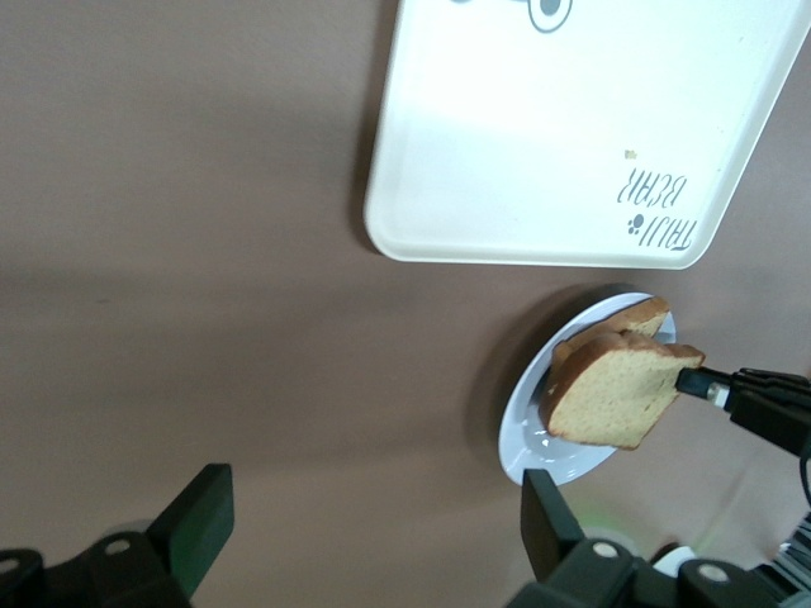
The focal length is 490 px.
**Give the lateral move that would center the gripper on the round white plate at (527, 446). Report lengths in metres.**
0.124 m right

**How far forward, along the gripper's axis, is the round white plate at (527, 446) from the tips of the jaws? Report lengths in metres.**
Approximately 0.302 m

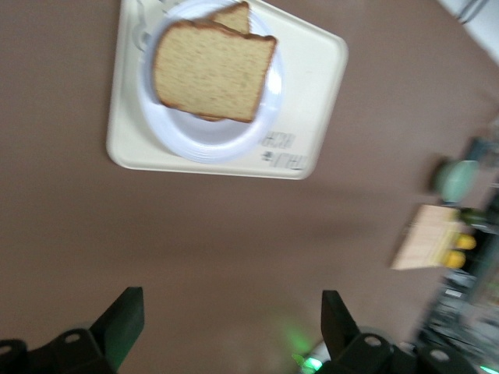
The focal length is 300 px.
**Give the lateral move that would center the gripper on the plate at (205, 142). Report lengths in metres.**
0.062 m left

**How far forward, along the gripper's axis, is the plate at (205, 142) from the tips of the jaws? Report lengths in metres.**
Approximately 0.313 m

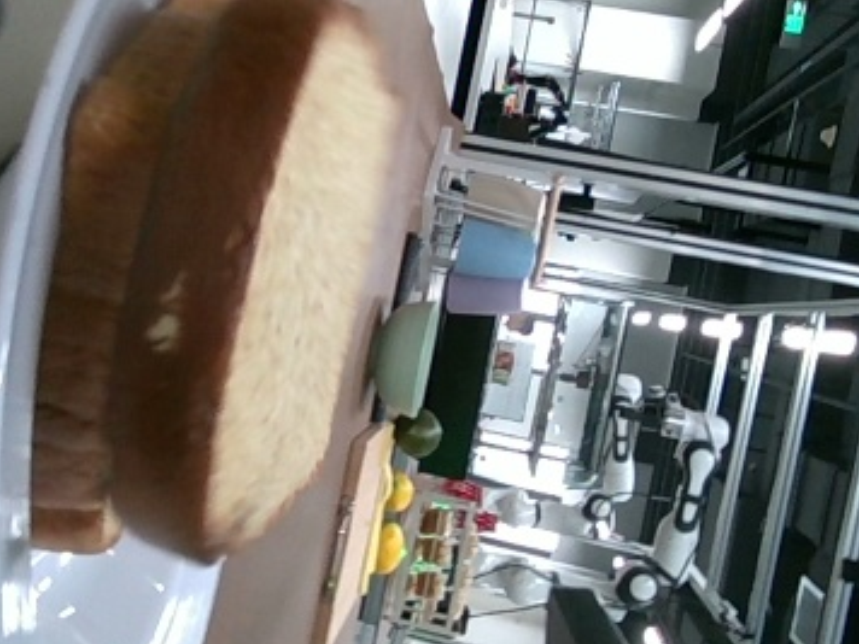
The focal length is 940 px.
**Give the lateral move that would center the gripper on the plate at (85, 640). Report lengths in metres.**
0.050 m left

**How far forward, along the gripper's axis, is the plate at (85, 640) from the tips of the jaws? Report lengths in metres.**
Approximately 0.061 m

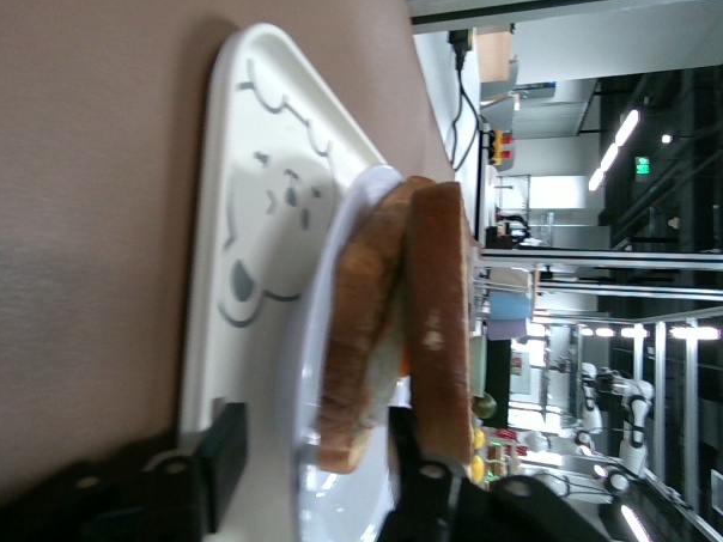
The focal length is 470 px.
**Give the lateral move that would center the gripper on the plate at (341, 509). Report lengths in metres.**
0.009 m right

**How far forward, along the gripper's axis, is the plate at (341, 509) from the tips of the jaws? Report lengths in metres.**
Approximately 0.049 m

